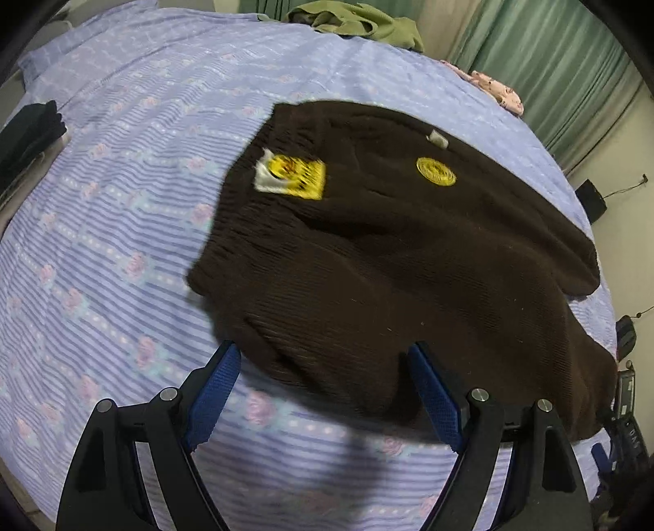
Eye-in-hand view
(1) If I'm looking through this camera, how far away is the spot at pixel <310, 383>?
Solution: About 4.2 inches from the camera.
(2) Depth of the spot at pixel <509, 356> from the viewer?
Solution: Roughly 4.9 inches from the viewpoint.
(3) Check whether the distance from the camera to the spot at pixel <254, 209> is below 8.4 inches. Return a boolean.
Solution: true
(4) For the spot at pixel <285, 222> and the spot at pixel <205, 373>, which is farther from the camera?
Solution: The spot at pixel <285, 222> sits farther back.
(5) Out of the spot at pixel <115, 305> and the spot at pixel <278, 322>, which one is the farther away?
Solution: It would be the spot at pixel <115, 305>.
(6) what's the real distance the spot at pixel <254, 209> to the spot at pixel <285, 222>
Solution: Looks like 0.8 inches.
